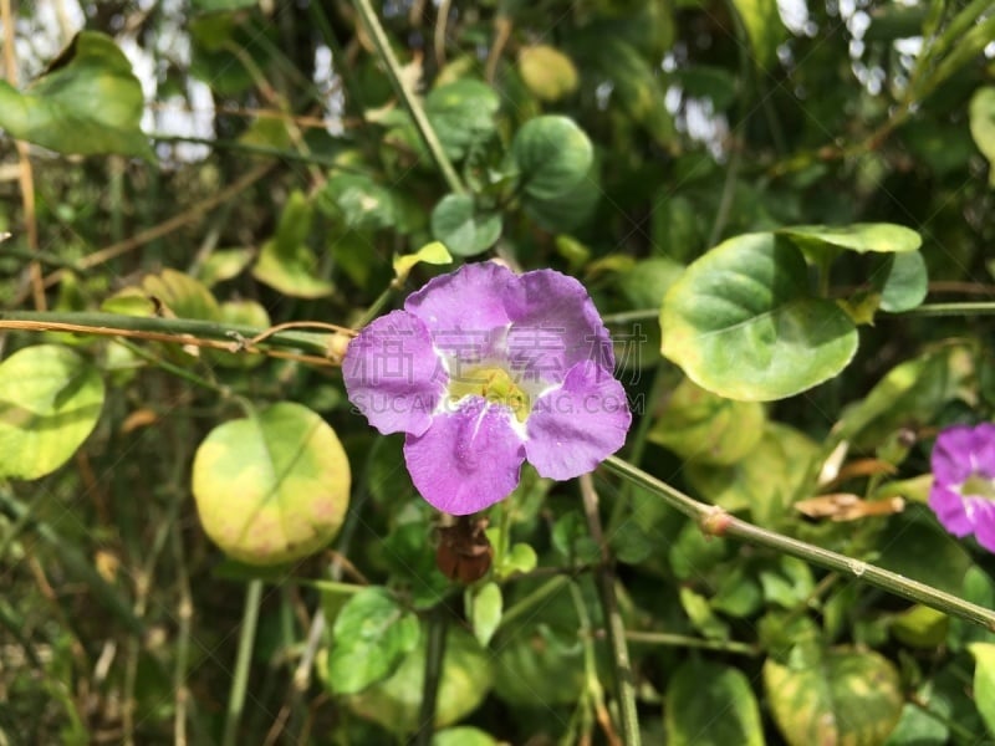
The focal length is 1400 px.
**Question:** Grasp planning: width of the flower petal at [394, 374]?
**Answer:** ~0.6 inches

**Question:** Can I get the width of the green leaf at [753, 323]?
**Answer:** ~0.9 inches

**Question:** open gripper how much for the purple flower at [491, 382]?
**Answer:** ~1.4 inches

**Question:** Give an estimate of the overall length of the yellow flower center at [491, 389].
**Answer:** ~0.4 inches

